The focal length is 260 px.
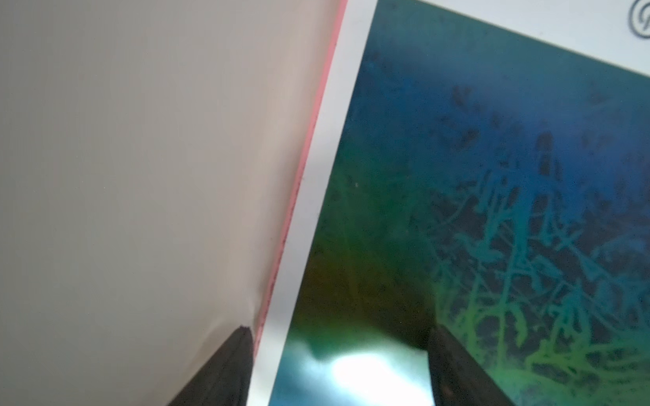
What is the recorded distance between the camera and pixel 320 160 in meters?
0.094

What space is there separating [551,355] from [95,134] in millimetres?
185

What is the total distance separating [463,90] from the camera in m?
0.087

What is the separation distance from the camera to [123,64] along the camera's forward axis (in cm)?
9.2

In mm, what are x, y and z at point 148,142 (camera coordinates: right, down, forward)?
(-63, -21, 97)

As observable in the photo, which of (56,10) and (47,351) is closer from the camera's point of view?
(56,10)

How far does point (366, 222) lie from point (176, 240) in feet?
0.235

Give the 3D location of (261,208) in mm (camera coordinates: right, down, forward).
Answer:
(-23, 2, 98)

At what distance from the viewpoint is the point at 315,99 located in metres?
0.091

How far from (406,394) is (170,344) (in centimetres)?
9.4

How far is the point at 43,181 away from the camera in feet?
0.334

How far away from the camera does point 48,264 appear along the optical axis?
107 mm

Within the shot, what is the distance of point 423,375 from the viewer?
0.102 meters

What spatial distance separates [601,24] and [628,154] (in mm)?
42

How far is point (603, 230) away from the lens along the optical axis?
0.298 feet

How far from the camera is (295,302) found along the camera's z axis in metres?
0.102

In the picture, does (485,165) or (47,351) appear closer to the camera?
(485,165)

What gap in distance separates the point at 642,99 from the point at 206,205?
155 mm

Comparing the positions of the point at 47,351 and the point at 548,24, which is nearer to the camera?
the point at 548,24

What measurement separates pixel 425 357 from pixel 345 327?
32 millimetres

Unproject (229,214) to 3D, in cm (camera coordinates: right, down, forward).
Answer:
(-3.5, 0.4, 9.9)
